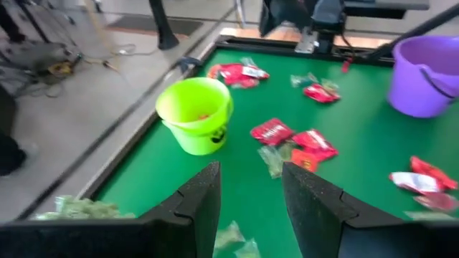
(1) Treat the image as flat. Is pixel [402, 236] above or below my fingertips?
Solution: Below.
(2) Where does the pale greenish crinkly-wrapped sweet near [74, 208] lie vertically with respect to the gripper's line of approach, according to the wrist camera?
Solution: 14.3cm down.
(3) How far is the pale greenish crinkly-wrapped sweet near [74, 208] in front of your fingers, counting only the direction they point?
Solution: About 15.2cm.
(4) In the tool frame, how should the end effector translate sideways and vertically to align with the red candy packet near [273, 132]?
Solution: 8.4cm to the right, 12.7cm down.
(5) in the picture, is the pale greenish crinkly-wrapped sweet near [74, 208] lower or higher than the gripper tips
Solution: Lower.
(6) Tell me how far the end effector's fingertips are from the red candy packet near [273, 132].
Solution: About 43.0cm.
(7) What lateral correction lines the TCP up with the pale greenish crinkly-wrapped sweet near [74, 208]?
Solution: 21.7cm to the left.
